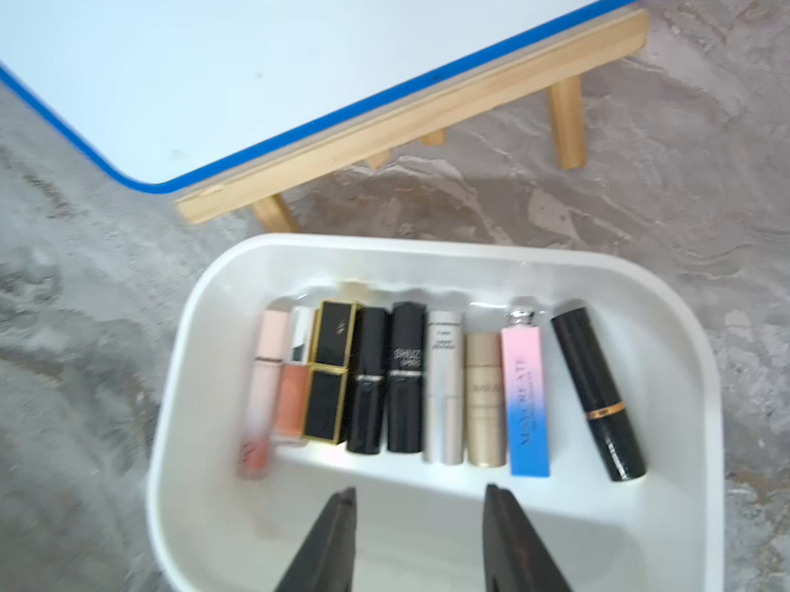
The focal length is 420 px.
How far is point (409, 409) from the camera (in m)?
0.226
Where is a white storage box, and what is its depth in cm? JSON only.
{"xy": [632, 539], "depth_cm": 20.5}
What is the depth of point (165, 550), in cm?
19.0
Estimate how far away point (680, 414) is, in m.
0.188
